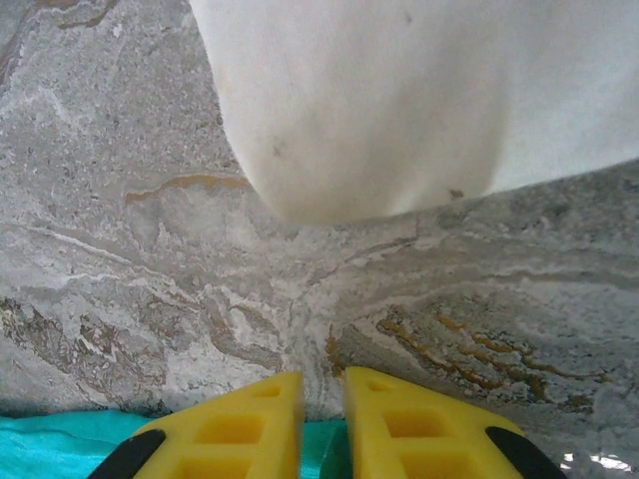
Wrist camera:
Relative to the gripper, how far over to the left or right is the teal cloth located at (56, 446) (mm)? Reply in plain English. The left/right displacement of the teal cloth located at (56, 446) relative to the tool tip is 114mm to the left.
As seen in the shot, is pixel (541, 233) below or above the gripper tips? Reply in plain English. Pixel (541, 233) appears above the gripper tips in the shot.
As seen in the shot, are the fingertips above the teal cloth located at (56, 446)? Yes.
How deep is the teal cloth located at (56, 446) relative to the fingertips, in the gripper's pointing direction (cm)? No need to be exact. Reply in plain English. Counting only the direction the gripper points, the teal cloth located at (56, 446) is ahead of the jaw tips by 4cm.
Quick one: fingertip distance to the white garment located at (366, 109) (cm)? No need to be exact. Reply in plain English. Right now, the white garment located at (366, 109) is 7cm from the gripper tips.
